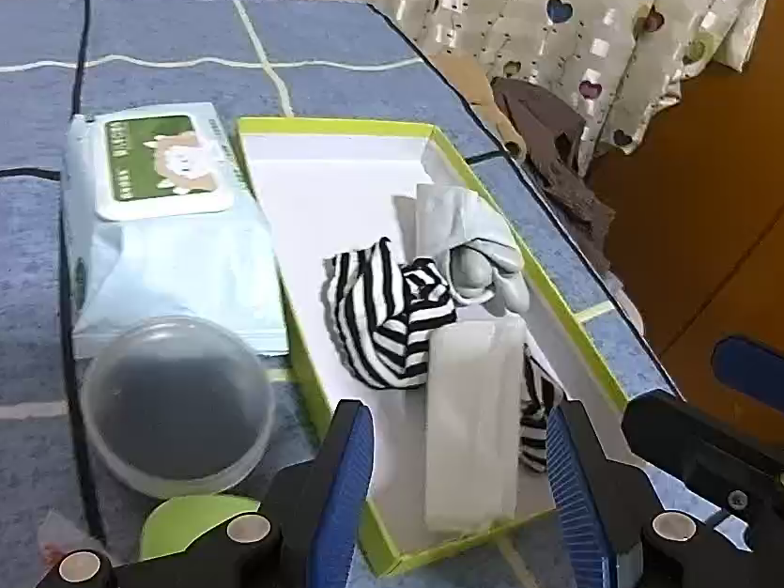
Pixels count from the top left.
How wide must the gripper open to fit around the white tissue pack at pixel (473, 430)? Give it in cm. A rough figure will do.
Answer: 4 centimetres
What's the z-distance of the green-rimmed white box at pixel (356, 130) from the camera? Give it in cm. A rough figure will do.
Answer: 39 centimetres
Which has the larger depth value, the white tissue pack at pixel (473, 430) or the round plastic lid at pixel (177, 402)?
Answer: the white tissue pack
